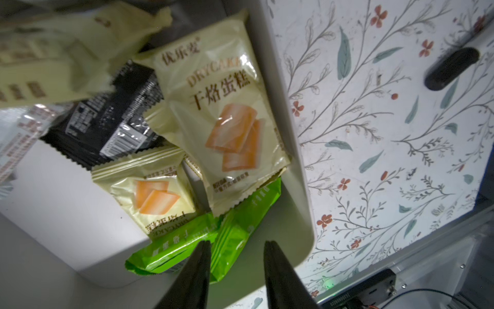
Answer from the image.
If x runs from the photo's left edge rightward, is the black packet @ (103, 131)'s x minus the whitish packet @ (211, 115)'s x positive?
A) no B) yes
A)
If a reach ended at the black packet @ (103, 131) instead of the whitish packet @ (211, 115), which way must the arm go to fix it, right or left?
A) left B) right
B)
Subtracting the camera distance of the green packet @ (163, 256) from that of the whitish packet @ (211, 115), is the result negative or positive?
A) negative B) positive
A)
In a coordinate system for this image where y increases upward, would the green packet @ (163, 256) get a lower y value than the black packet @ (103, 131)?
A) yes B) no
A)
